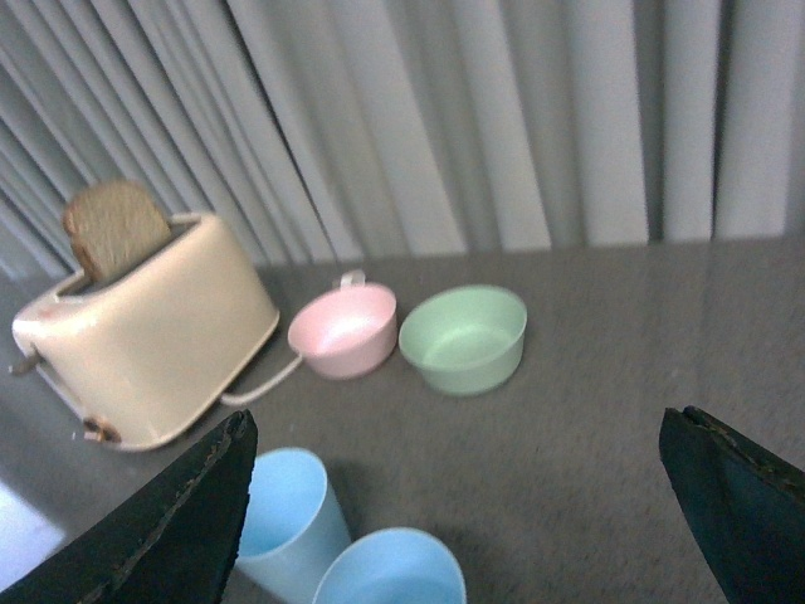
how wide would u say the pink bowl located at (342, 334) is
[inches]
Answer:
I'd say 4.6 inches.
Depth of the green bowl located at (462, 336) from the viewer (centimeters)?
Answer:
About 51.0 centimeters.
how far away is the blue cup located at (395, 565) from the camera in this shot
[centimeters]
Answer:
It's roughly 27.3 centimeters from the lens.
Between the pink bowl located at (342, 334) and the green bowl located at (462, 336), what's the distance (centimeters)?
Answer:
Best guess: 14.0 centimeters.
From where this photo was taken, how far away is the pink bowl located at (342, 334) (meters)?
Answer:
0.567 meters, roughly.
